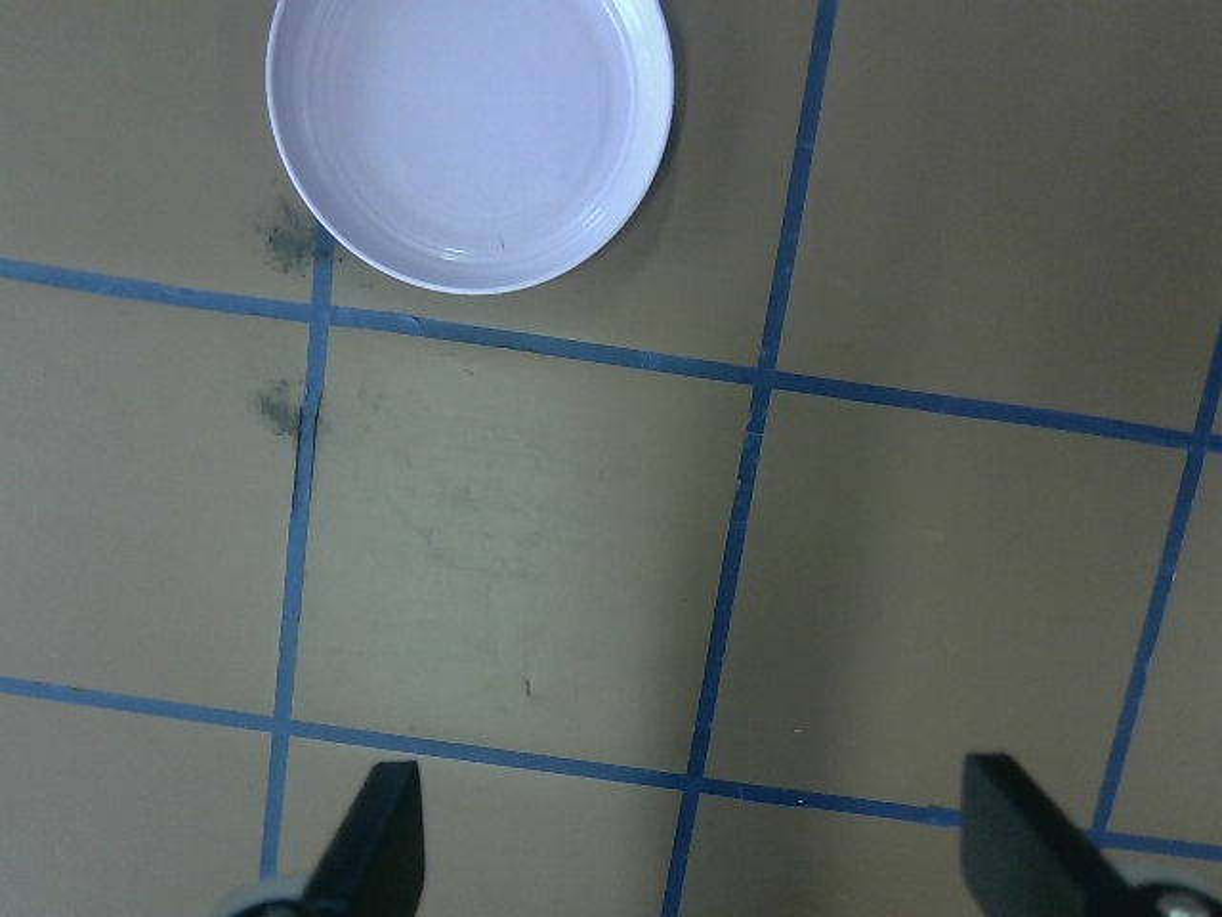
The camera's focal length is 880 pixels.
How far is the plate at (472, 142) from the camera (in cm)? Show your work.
Actual size ≈ 18.9 cm
Edge pixels: (277, 147), (663, 147)
Size in the image = 663 - 277 = 386 px
Depth = focal length * actual size / size in the image = 880 * 18.9 / 386 = 43.1 cm
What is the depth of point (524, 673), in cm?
50.5
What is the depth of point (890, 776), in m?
0.513
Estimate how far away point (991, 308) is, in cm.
46.9
